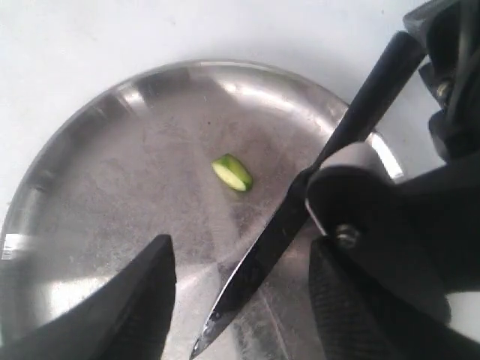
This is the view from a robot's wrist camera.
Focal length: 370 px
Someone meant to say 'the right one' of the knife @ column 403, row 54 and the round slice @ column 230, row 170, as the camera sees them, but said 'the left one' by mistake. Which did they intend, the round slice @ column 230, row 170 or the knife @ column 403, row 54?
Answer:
the knife
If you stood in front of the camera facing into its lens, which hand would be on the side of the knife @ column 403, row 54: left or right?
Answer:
left
